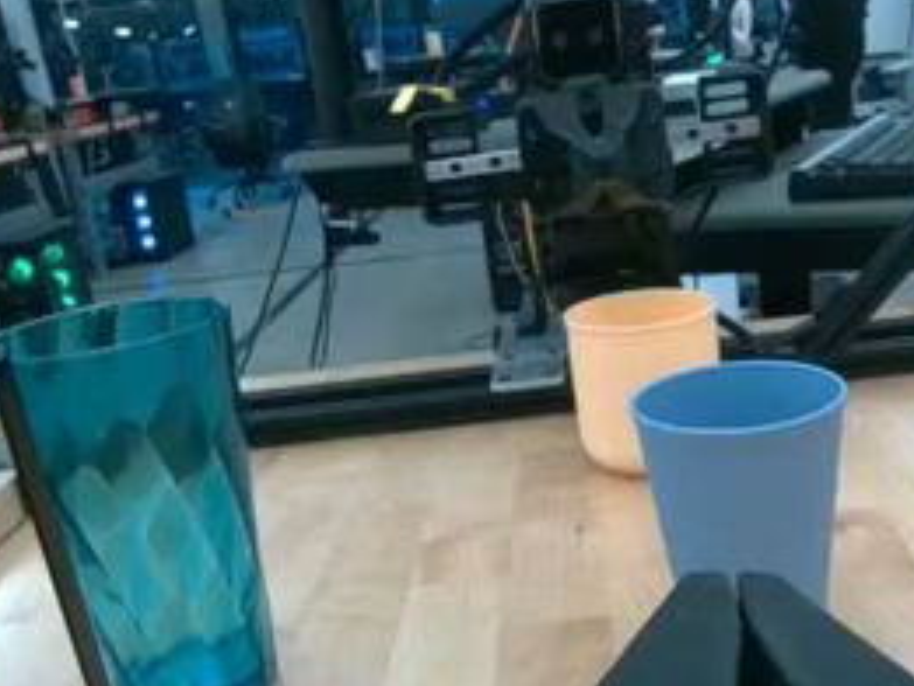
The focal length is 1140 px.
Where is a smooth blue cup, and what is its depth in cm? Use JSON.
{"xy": [775, 509], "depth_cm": 40.8}
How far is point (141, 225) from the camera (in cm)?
538.3
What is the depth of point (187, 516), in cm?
42.0
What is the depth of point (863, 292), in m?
0.755
